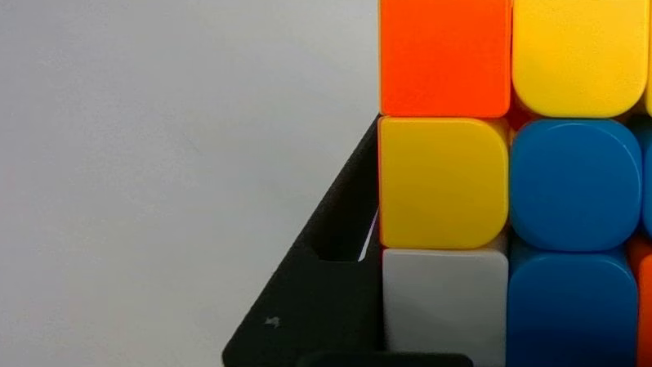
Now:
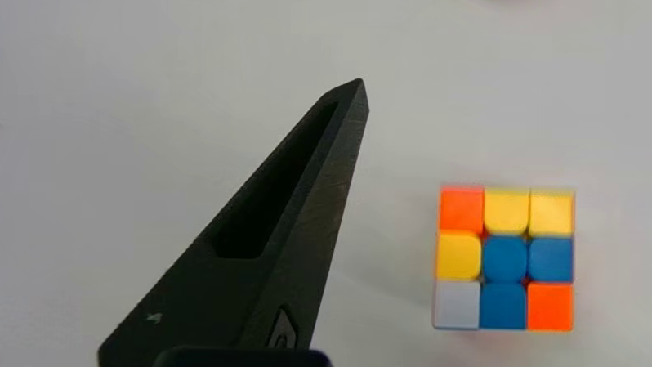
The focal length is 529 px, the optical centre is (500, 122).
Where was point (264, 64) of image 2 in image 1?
hidden
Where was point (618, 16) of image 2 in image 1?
out of view
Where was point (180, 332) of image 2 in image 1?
on the gripper
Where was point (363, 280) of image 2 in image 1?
hidden
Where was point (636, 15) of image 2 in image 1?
out of view
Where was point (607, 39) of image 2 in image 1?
out of view
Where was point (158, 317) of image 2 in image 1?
on the gripper
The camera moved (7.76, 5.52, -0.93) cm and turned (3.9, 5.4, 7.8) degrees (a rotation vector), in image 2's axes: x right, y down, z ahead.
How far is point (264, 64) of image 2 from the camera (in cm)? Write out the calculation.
Same point in image 1: hidden, so can't triangulate
Estimated depth ≈ 33.1 cm
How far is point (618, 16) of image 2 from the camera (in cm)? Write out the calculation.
Same point in image 1: out of view, so can't triangulate
Estimated depth ≈ 35.9 cm
